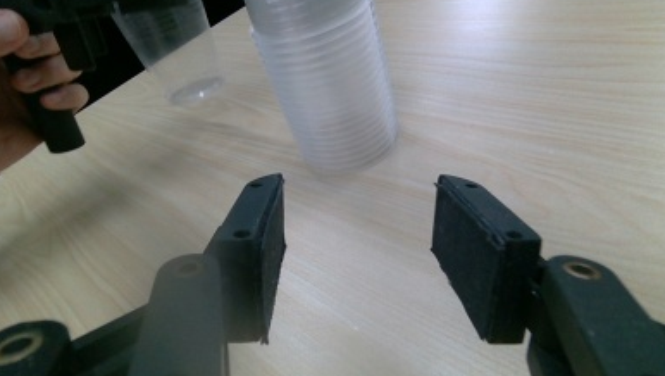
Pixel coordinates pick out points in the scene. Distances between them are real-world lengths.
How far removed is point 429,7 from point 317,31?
0.262 metres

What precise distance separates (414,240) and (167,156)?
23.1 centimetres

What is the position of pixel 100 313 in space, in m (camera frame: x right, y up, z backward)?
(-0.134, -0.072, -0.214)

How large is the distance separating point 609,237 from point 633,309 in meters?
0.130

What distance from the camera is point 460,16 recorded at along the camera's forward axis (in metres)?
0.356

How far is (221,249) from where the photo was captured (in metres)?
0.071

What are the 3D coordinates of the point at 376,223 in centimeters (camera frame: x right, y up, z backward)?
(2.4, -1.9, -20.5)

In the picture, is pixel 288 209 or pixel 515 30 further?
pixel 515 30

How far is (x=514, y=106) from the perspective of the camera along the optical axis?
0.243 metres

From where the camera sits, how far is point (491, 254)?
0.238 feet

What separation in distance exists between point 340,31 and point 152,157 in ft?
0.728

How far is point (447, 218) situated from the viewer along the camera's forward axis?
93mm

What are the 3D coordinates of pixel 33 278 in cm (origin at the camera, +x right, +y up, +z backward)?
(-20.5, -6.2, -25.3)

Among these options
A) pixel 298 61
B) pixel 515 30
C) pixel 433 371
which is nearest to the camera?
pixel 433 371

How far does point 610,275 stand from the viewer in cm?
6.5

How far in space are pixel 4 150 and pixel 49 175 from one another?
0.428 feet

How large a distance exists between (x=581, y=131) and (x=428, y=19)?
21.5cm

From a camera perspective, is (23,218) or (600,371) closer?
(600,371)

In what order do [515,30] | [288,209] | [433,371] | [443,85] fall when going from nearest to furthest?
[433,371], [288,209], [443,85], [515,30]

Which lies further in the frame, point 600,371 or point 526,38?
point 526,38

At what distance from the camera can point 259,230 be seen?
2.94 inches

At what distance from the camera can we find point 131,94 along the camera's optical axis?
1.493 feet

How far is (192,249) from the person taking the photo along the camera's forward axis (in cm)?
23.0
